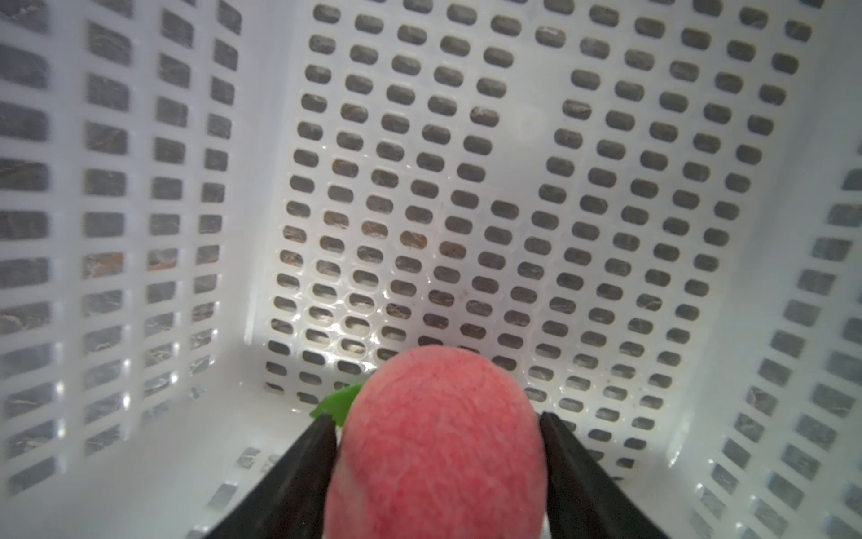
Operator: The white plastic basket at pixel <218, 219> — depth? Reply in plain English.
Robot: 110 mm or so.
